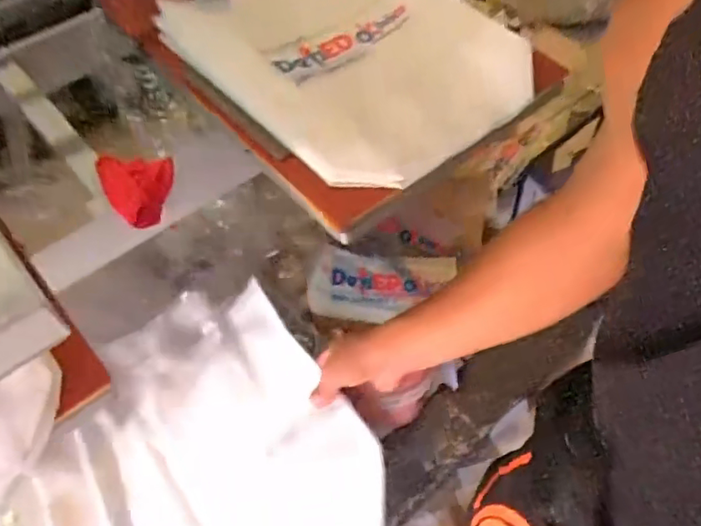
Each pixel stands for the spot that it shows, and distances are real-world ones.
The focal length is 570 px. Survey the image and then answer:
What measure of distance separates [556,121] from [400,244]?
1.903 feet

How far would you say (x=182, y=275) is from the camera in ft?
3.922

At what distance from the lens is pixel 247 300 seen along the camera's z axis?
83.0 cm

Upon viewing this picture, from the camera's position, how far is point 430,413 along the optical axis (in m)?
1.350

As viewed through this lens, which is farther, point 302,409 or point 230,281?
point 230,281

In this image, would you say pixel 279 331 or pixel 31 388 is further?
pixel 279 331

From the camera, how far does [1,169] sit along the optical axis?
1135mm

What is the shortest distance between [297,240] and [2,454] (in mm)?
827

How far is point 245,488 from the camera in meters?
0.669

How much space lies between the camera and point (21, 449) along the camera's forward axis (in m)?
0.499

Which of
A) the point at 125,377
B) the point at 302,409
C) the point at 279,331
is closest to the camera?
the point at 302,409

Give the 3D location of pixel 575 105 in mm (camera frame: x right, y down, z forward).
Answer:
(554, -384, 1398)

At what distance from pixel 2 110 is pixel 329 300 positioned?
2.184 ft

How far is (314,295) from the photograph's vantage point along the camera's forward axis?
1039 millimetres

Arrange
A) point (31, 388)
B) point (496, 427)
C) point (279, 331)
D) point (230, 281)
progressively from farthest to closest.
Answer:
point (496, 427)
point (230, 281)
point (279, 331)
point (31, 388)

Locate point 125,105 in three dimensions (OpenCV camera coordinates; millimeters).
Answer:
(-395, -275, 1078)

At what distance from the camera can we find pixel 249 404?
708 millimetres

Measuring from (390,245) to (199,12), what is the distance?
48.8 cm

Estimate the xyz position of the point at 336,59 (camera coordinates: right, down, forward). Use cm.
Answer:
(-1.6, -27.8, 82.1)

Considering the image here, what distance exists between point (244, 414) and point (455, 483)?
0.779 meters

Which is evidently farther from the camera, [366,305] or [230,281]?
[230,281]

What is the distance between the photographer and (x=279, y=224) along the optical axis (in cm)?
124.0

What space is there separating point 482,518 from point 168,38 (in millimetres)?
820
